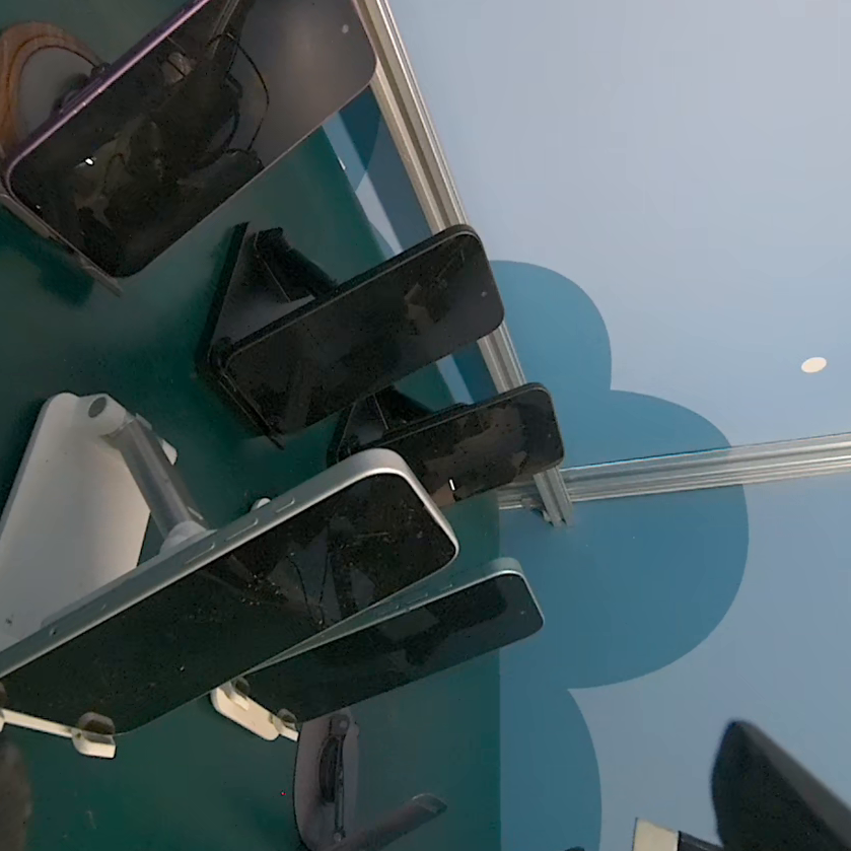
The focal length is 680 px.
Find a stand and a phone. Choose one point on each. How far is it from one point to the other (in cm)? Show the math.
Stand: at (95, 482), depth: about 26.7 cm
Phone: at (258, 59), depth: about 24.9 cm
Gap in the image plane: about 16.2 cm
Depth gap = 26.7 - 24.9 = 1.8 cm
Distance = sqrt(gap in the image plane^2 + depth gap^2) = sqrt(16.2^2 + 1.8^2) = 16.3 cm
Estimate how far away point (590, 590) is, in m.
0.858
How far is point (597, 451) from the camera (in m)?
0.895
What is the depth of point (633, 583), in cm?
84.5
